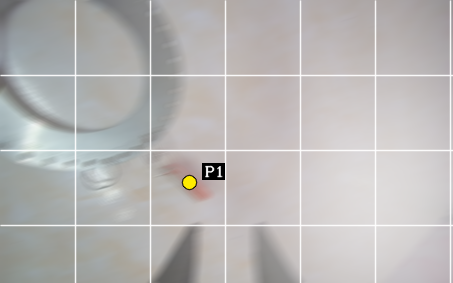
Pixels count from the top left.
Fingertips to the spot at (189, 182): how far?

That's about 7 cm.

